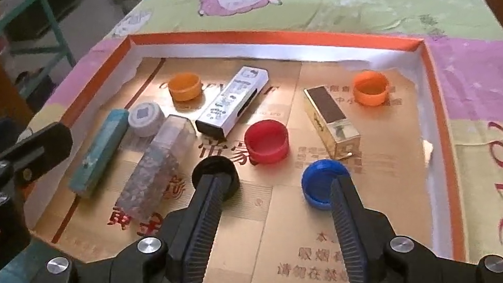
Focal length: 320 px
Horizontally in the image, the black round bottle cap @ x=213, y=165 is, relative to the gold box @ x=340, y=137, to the left.
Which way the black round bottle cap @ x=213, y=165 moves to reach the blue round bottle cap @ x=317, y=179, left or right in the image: right.
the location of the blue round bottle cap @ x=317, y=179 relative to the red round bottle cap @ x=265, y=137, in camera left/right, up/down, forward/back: 0.033 metres right, 0.023 metres down and 0.031 metres back
